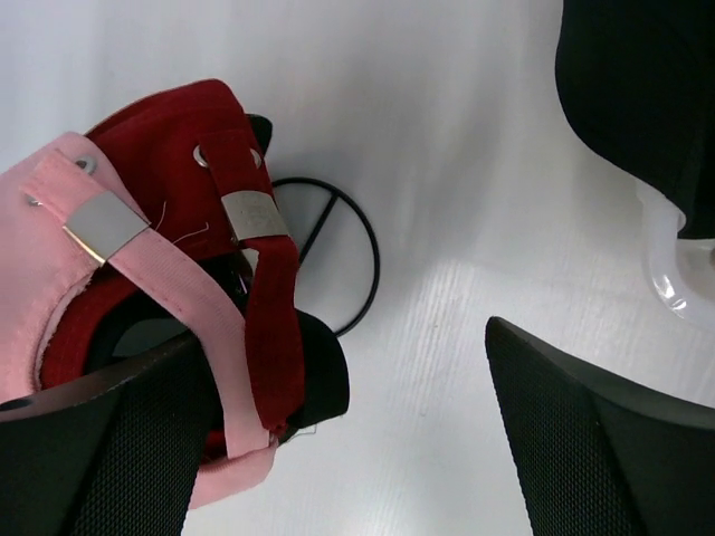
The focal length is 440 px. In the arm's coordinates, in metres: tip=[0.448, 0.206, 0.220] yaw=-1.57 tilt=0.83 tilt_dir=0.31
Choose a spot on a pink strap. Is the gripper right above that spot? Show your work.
Pink strap: pixel (168, 279)
Spot straight below the gripper: (443, 264)
Error right in the picture ~ -0.045 m
Error up in the picture ~ 0.017 m, after correcting for the viewing angle (in raw pixels, the point is below the landing spot)
Picture right, in the arm's axes = (cos(yaw), sin(yaw)) = (cos(-1.57), sin(-1.57)) = (0.001, -1.000)
Picture up, in the arm's axes = (-sin(yaw), cos(yaw)) = (1.000, 0.001)
Move = error right * picture right + error up * picture up = -0.045 * (0.001, -1.000) + 0.017 * (1.000, 0.001) = (0.017, 0.045) m
Goal = tip + move = (0.448, 0.206) + (0.017, 0.045) = (0.465, 0.251) m
Distance to move = sqrt(0.017**2 + 0.045**2) = 0.048 m
Lined up (within 0.02 m)? 0.048 >= 0.02, so no
